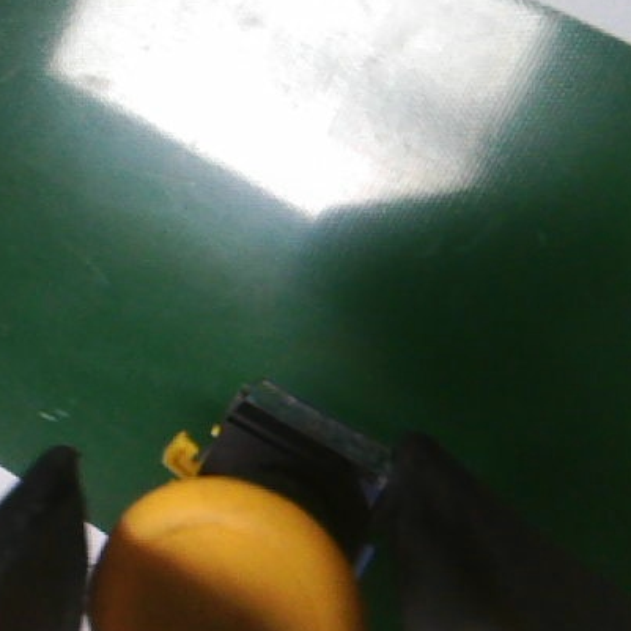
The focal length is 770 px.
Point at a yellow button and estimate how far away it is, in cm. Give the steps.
Position in the image: (222, 587)
Endpoints: (93, 581), (354, 581)
Apparent size = 354 - 93 = 261 px
True size ≈ 3.4 cm
Depth = focal length × true size / apparent size = 770 × 3.4 / 261 = 10.0 cm
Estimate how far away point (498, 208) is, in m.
0.159
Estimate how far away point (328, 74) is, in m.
0.164
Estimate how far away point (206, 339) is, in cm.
17.4
